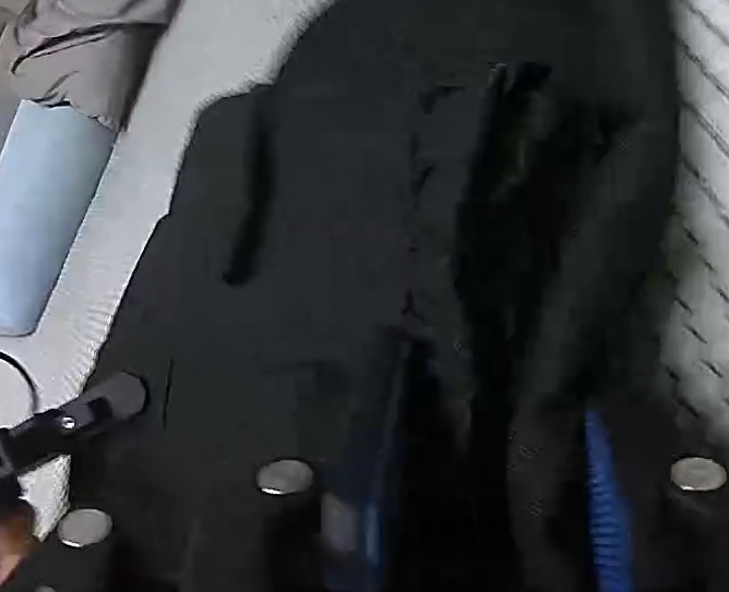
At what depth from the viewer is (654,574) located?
0.223 ft

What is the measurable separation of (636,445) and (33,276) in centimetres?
92.2

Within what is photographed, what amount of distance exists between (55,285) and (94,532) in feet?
2.823

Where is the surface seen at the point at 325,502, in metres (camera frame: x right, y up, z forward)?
(-0.005, -0.026, 0.082)

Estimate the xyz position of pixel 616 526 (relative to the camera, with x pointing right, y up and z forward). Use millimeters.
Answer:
(30, -30, 77)

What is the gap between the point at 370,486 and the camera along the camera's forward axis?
84 mm

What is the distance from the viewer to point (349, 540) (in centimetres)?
7.8

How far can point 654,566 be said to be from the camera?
69 millimetres

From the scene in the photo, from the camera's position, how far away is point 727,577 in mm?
62

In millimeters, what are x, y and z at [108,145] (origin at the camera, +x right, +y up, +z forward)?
(-353, 189, 858)

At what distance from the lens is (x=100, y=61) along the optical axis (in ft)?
2.740

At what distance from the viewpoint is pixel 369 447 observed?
9.0 centimetres

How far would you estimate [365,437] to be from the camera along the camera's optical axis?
0.301 ft

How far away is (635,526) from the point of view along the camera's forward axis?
0.075 meters
